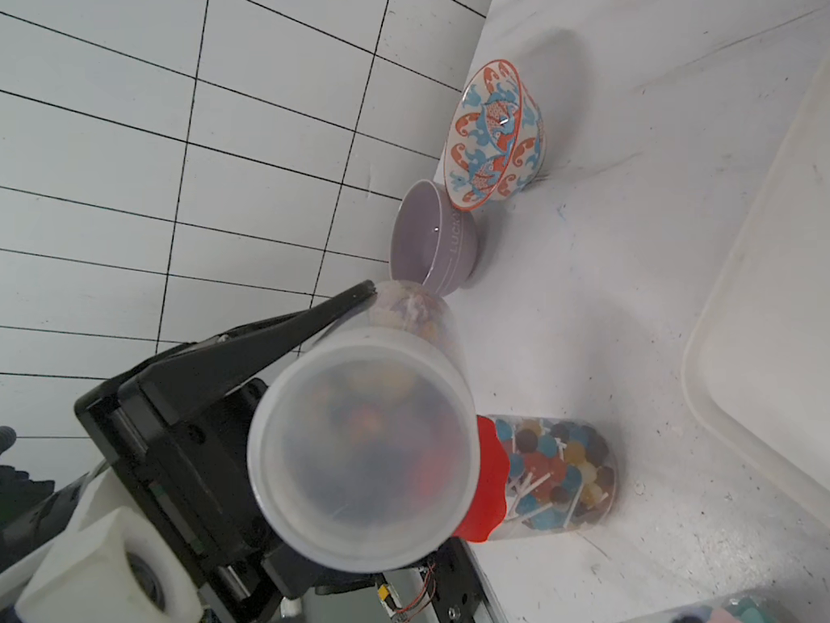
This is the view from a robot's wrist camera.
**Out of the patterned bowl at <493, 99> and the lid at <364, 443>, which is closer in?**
lid

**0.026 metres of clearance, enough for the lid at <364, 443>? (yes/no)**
no

